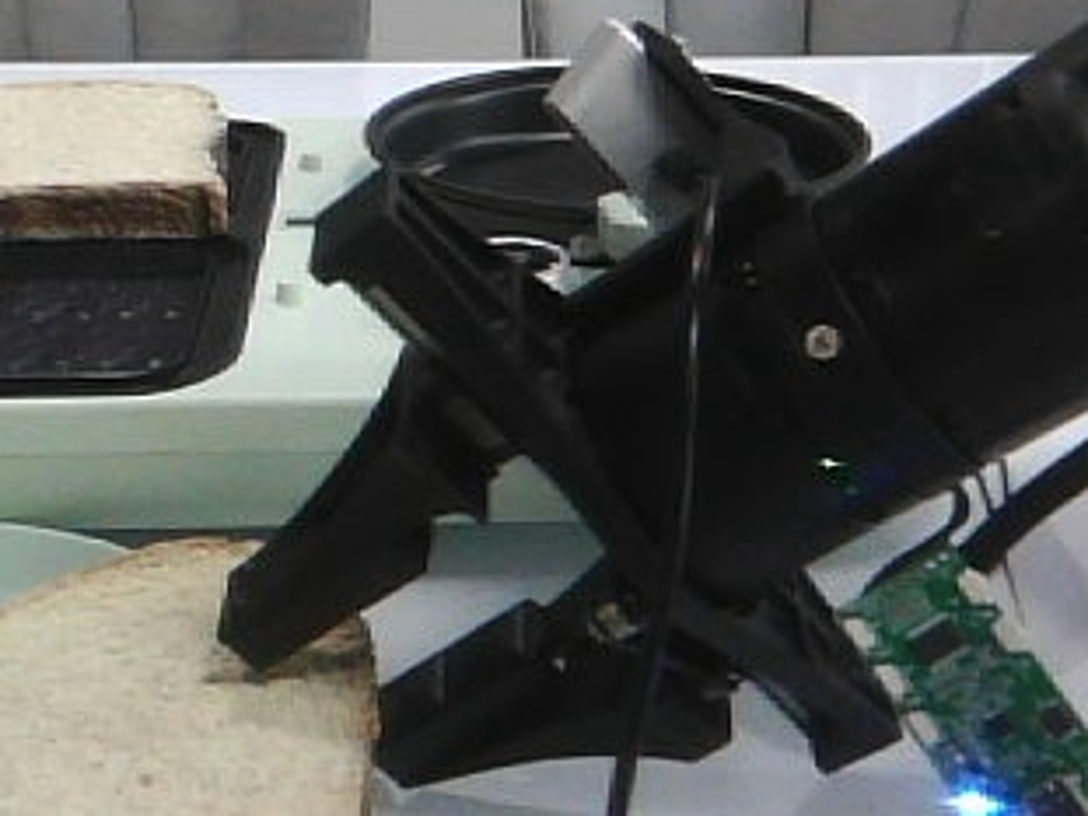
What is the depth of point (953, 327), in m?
0.279
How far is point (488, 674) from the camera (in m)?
0.352
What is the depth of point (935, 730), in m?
0.295
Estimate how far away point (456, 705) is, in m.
0.355
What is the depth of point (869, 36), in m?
1.397
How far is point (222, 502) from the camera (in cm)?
43.3
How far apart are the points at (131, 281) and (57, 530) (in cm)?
10.7
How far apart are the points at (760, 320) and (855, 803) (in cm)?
13.5
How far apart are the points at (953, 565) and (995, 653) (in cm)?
1.7
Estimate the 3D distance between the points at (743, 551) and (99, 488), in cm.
18.9
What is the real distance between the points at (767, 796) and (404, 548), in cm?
11.0
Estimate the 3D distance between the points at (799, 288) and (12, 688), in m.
0.188
